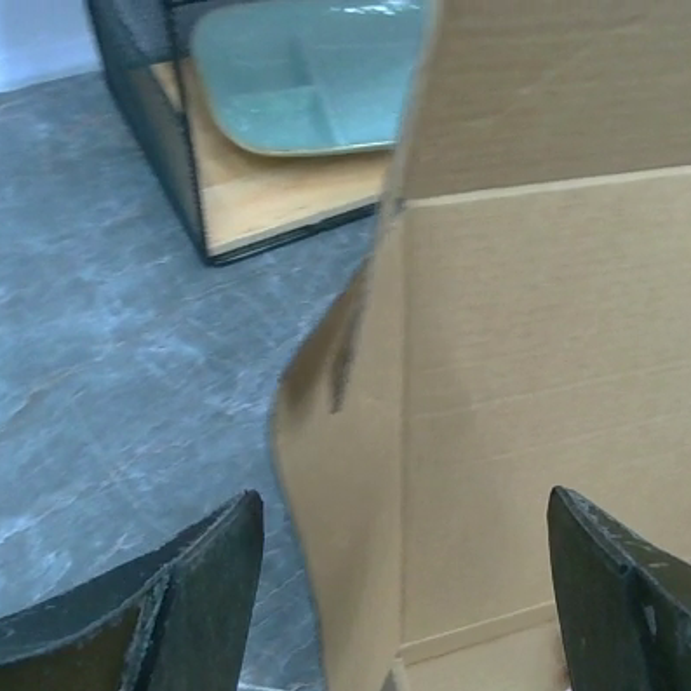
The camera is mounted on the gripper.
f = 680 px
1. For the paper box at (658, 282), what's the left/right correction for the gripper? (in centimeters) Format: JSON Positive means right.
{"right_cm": 6.5}
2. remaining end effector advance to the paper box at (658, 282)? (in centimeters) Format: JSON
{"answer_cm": 5.7}
